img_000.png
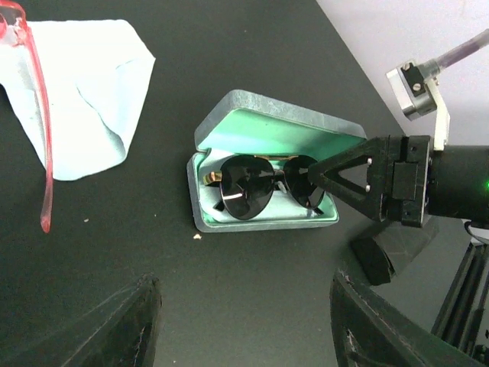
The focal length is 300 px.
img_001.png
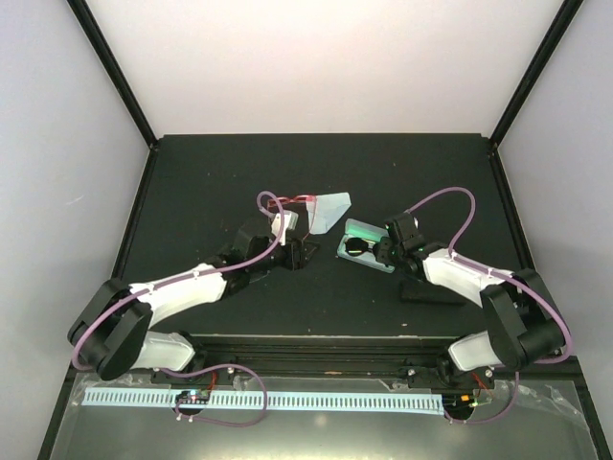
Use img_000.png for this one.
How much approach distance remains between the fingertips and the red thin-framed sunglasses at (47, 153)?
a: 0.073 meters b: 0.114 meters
b
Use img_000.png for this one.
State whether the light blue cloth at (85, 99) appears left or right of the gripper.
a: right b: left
b
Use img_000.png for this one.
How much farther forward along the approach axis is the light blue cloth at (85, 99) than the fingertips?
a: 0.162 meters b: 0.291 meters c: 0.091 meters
a
